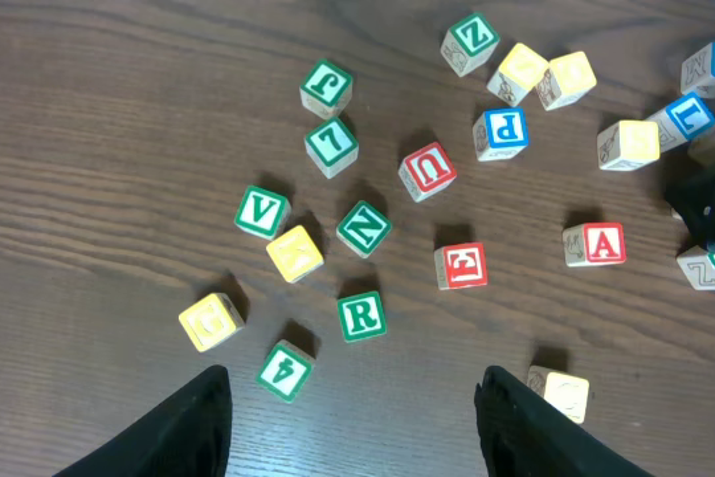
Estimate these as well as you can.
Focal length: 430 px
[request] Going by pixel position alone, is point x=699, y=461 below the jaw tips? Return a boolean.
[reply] true
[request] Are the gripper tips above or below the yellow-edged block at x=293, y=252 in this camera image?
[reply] below
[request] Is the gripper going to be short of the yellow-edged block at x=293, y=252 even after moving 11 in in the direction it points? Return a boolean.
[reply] false
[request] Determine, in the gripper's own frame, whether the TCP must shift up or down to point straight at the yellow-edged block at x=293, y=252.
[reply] down
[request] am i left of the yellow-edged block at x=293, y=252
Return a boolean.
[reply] false
